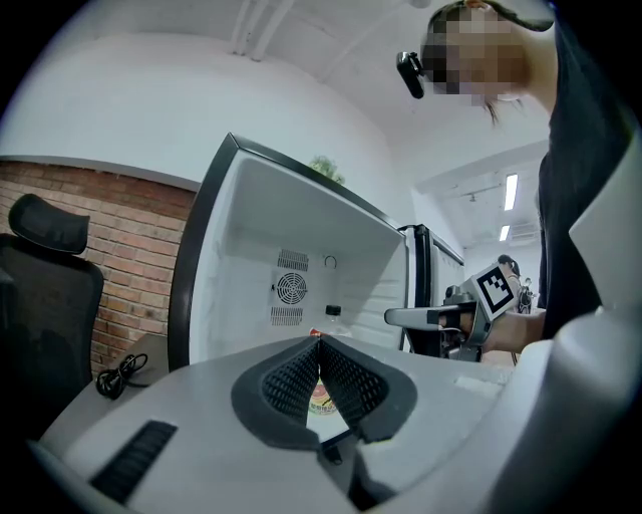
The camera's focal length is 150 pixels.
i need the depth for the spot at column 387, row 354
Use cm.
approx. 7.3 centimeters
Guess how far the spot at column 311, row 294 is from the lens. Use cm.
approx. 43.1 centimeters
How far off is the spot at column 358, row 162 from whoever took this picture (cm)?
approx. 113.1 centimeters
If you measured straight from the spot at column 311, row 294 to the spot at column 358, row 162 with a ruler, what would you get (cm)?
approx. 120.3 centimeters
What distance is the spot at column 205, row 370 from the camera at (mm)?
approx. 52 millimeters
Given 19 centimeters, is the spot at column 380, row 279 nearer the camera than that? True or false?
false
